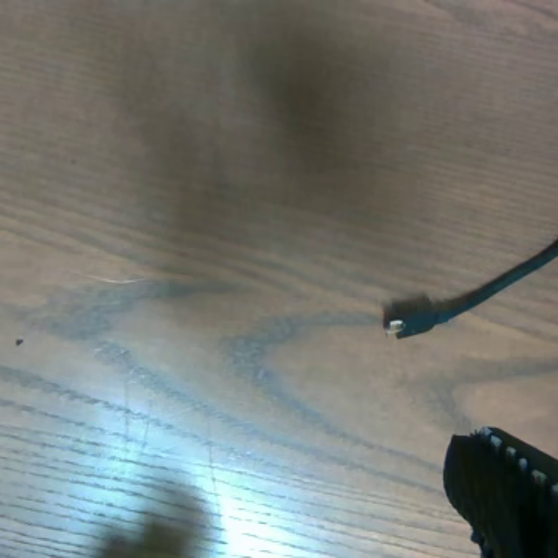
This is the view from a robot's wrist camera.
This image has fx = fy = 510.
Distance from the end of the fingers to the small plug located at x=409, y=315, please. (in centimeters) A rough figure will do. The small plug located at x=409, y=315 is 22cm away.
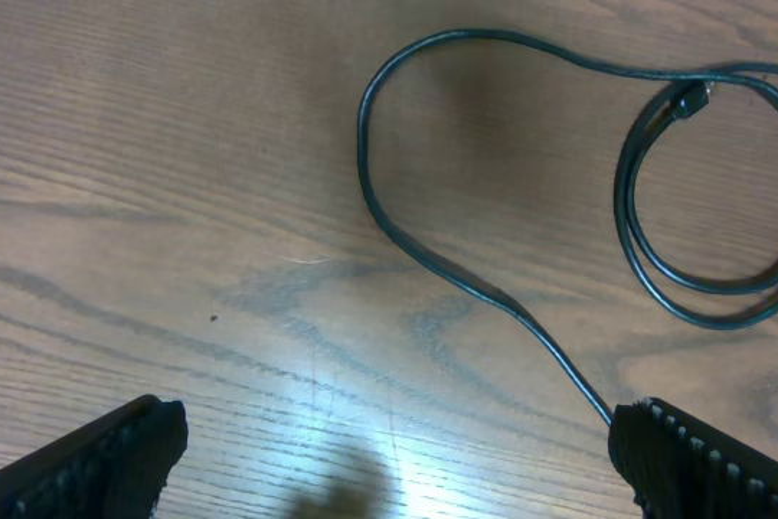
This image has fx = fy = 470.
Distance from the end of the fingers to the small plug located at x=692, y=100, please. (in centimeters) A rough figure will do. The small plug located at x=692, y=100 is 30cm away.
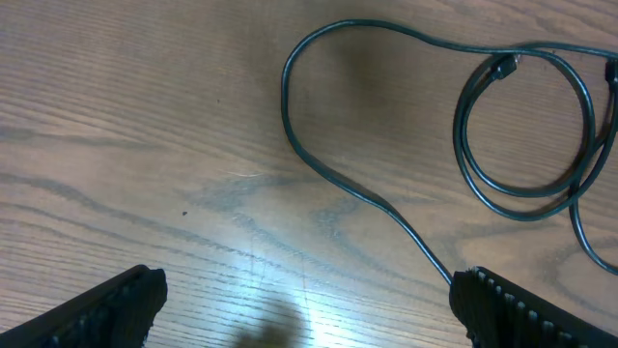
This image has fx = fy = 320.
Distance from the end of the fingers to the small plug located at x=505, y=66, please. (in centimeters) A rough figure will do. The small plug located at x=505, y=66 is 30cm away.
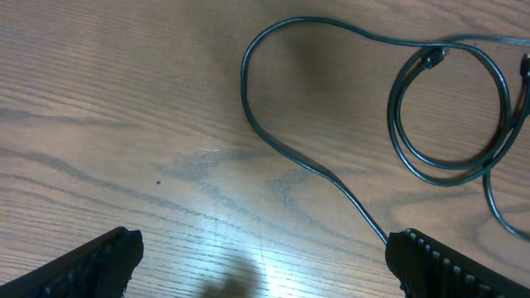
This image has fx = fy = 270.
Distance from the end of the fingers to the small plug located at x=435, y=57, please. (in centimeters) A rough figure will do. The small plug located at x=435, y=57 is 30cm away.
